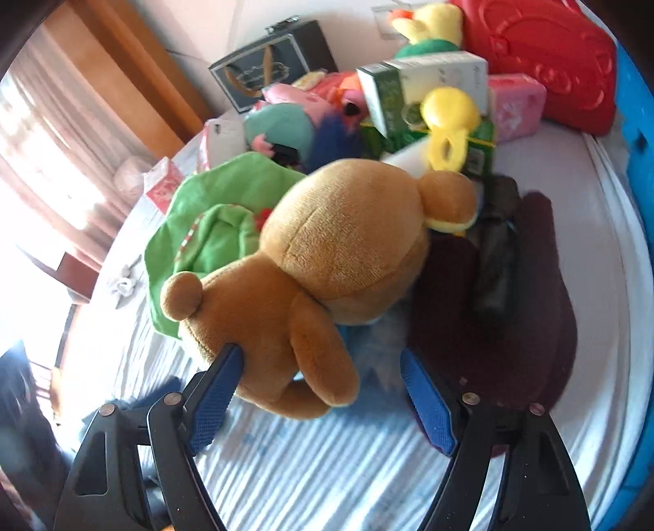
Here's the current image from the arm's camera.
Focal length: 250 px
- how far away is the spot at (397, 441) from the camera in this shot
No need to be exact. Use a full sentence.
- Along the camera's viewing axis, the spot at (397, 441) is 151 millimetres out.
- What's the 3D distance the spot at (336, 289) to the spot at (397, 441)? No need to be exact. Use a full sentence.
- distance from the spot at (336, 289) to the spot at (397, 441) is roughly 128 millimetres
- In this picture, how far from the camera is the spot at (519, 315)? No need to be exact. Use a full sentence.
- The z-distance from the camera to the spot at (519, 315) is 126 millimetres.
